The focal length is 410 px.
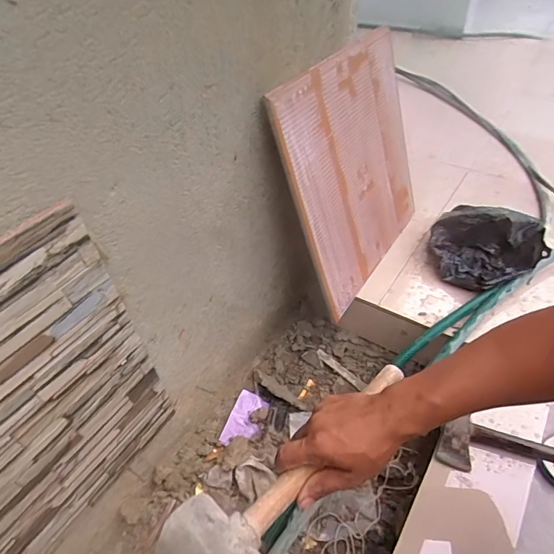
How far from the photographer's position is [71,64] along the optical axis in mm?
345

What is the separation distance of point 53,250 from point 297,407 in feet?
1.830

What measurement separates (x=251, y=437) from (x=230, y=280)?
29.9 cm

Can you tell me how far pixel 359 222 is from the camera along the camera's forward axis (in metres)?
0.783

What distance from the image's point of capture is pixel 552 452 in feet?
1.819

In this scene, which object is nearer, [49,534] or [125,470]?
[49,534]

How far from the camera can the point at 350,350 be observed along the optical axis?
0.869 m

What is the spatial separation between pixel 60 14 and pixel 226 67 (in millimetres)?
199

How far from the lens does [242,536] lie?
1.222 ft

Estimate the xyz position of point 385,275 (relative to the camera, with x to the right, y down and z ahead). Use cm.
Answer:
(22.0, -0.4, 84.1)

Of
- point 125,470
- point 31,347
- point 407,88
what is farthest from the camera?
point 407,88

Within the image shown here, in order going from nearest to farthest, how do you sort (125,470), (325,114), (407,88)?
(125,470), (325,114), (407,88)

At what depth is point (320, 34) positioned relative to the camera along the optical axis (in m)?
0.613

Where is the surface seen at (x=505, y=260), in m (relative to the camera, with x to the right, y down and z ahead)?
(0.459, -0.033, 0.833)

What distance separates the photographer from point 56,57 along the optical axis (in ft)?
1.093

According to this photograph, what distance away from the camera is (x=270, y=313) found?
816mm

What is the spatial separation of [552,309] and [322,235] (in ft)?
1.137

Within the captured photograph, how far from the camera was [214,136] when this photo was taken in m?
0.508

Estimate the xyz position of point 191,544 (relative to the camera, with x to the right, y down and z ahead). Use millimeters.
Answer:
(-74, 231, 358)

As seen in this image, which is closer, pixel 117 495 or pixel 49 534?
pixel 49 534

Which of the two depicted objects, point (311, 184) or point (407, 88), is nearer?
point (311, 184)

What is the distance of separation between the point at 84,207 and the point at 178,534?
0.311 metres

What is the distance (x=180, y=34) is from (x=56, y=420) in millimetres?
426
